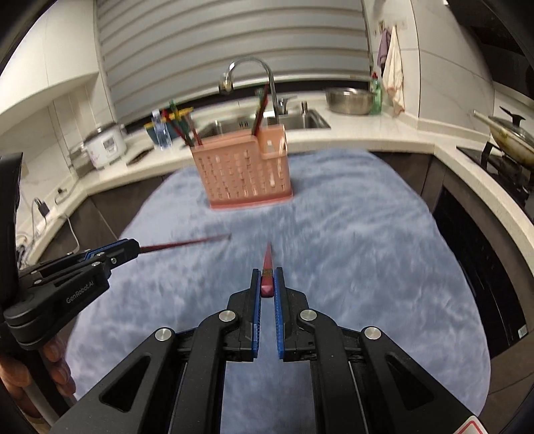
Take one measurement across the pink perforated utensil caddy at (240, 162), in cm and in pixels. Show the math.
True size: about 16.0 cm
Edge pixels: (236, 131), (247, 206)
Apparent size = sqrt((247 - 236)^2 + (206 - 131)^2) = 76 px
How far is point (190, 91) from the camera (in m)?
0.982
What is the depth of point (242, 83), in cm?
95.5
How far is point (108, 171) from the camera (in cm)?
78.5
